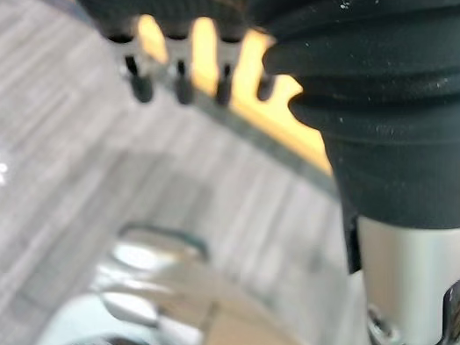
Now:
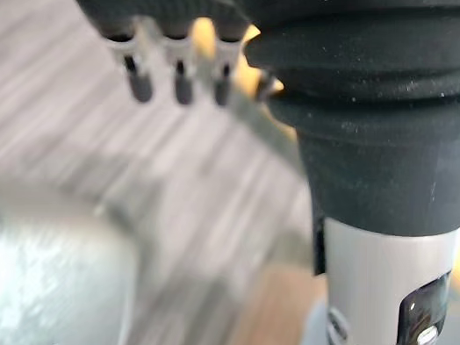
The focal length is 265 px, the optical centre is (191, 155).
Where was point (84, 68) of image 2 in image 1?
[184, 191]
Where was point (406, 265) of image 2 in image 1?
on the gripper
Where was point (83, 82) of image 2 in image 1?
[185, 206]
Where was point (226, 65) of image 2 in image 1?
on the gripper
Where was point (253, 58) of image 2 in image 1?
on the gripper
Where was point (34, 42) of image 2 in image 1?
[138, 175]
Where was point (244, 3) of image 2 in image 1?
on the gripper
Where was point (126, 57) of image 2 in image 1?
on the gripper
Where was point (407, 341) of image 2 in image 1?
on the gripper
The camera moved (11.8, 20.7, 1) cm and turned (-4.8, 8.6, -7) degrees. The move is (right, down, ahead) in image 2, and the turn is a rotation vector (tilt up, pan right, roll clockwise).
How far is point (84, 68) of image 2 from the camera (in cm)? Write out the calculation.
In image 1: (184, 191)
Lens distortion: small
Corrected for the turn = (184, 191) rotated by (4.8, -8.6, 7) degrees = (141, 165)
Shift in y = 165 - 68 = 97 px
Pixels from centre = 165 - 155 = 10 px
Depth = (focal length · move down - pixels from centre · move ahead) / shift = (265 · 20.7 - 10 · 1) / 97 = (5485.5 - 10) / 97 = 5475.5 / 97 = 56.4 cm
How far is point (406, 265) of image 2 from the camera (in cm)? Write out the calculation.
In image 1: it moves with the camera, so can't triangulate
Estimated depth ≈ 8.1 cm
